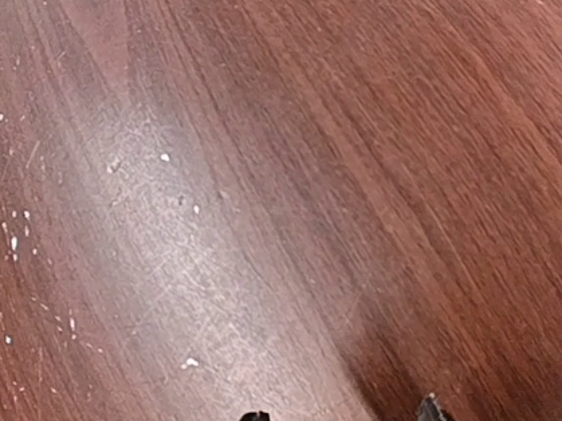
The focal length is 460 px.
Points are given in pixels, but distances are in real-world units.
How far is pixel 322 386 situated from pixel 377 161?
65mm

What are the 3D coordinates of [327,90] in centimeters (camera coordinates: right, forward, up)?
(1.3, 12.6, 3.4)

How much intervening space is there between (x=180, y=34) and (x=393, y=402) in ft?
0.445

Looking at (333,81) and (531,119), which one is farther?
(333,81)

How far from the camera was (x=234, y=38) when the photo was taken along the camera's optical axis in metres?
0.140

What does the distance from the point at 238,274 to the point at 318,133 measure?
0.155ft

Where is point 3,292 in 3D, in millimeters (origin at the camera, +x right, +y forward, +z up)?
(-127, 180, -38)

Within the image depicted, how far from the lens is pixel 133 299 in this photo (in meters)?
0.149

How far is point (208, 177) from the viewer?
5.49 inches

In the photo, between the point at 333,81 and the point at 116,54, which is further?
the point at 116,54

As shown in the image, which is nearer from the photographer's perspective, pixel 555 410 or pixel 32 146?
pixel 555 410

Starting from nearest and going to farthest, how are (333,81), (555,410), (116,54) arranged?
(555,410), (333,81), (116,54)

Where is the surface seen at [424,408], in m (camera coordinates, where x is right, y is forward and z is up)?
(0.035, 0.104, -0.051)

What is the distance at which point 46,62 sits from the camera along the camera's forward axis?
0.178 metres

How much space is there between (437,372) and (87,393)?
12.8cm

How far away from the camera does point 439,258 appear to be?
0.367 feet

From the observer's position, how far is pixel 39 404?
168mm

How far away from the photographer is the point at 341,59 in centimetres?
12.6

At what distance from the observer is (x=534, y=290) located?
0.102 meters

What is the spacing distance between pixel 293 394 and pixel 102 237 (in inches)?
3.36

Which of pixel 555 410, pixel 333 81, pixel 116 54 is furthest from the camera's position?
pixel 116 54

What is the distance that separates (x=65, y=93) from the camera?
17.0 centimetres

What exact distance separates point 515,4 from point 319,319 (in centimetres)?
10.5
